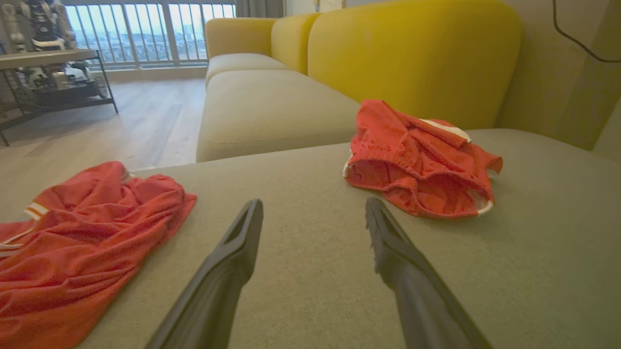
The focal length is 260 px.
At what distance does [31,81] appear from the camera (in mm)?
2104

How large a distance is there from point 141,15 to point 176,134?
2660mm

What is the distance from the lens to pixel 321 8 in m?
2.148

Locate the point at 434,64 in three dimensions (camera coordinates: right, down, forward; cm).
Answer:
(33.1, -29.2, 69.4)

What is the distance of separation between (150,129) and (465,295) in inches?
77.37

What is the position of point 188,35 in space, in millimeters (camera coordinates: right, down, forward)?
(-1602, -1843, 3474)

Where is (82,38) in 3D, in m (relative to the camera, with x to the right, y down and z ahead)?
(-2.826, -1.689, 3.166)

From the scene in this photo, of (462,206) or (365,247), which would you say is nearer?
(365,247)

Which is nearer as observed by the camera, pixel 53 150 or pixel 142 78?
pixel 53 150

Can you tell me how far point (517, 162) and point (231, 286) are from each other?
53.7 centimetres

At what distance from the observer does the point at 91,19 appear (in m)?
3.125

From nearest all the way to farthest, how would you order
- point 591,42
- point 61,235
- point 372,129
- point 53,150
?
point 61,235
point 372,129
point 591,42
point 53,150

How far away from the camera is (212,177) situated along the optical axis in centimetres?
39.8

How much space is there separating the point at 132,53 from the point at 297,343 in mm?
4290

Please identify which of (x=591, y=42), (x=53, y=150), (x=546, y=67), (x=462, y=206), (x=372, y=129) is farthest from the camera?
(x=53, y=150)

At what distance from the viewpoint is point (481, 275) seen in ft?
0.798

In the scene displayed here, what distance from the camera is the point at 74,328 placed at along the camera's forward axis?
18.4 cm

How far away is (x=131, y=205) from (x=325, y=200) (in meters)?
0.223

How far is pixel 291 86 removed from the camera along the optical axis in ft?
3.658

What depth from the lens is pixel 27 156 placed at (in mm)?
1359

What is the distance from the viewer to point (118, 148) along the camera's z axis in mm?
1454

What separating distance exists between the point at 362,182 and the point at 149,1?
4.119m

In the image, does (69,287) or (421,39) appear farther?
(421,39)
